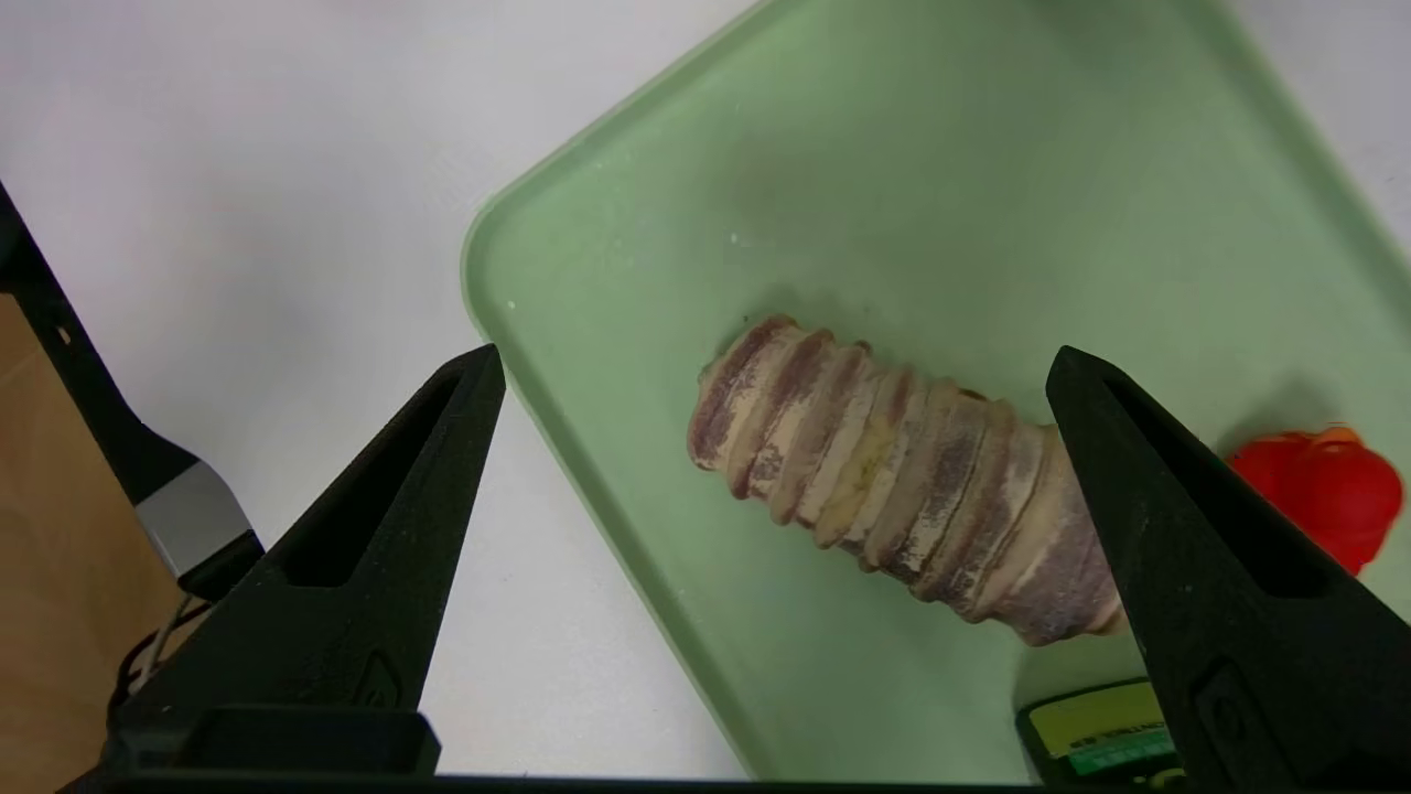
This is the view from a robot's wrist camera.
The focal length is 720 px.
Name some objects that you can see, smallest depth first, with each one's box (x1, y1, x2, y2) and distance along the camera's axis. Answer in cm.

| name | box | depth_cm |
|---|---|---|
| red plastic object | [1228, 427, 1404, 576] | 19.7 |
| brown striped cylindrical object | [688, 315, 1125, 645] | 21.3 |
| green plastic tray | [464, 0, 1411, 782] | 24.8 |

